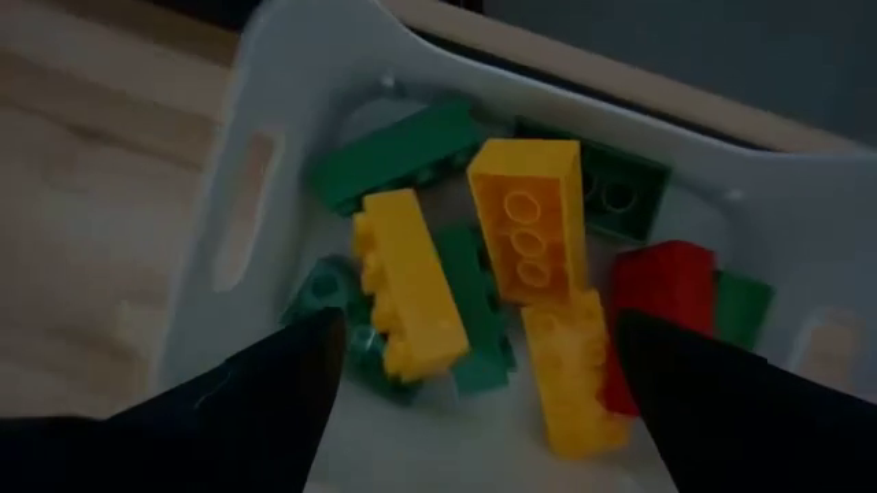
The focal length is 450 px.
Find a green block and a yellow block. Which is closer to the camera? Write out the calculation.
Green block: at (415, 151), depth ≈ 16.3 cm
Yellow block: at (525, 171), depth ≈ 13.7 cm
Depths: 13.7 < 16.3
Closer to the camera: yellow block
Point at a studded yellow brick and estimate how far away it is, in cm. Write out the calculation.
Position in the image: (565, 327)
Opposite edges: (537, 384), (601, 369)
Size in pixels = sqrt((601 - 537)^2 + (384 - 369)^2) = 66 px
Physical size ≈ 2.5 cm
Depth = focal length * physical size / size in pixels = 450 * 2.5 / 66 = 17.0 cm
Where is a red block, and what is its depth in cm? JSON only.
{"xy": [662, 286], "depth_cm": 15.8}
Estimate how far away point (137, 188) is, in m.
0.20
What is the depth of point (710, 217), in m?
0.17
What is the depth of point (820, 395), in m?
0.07
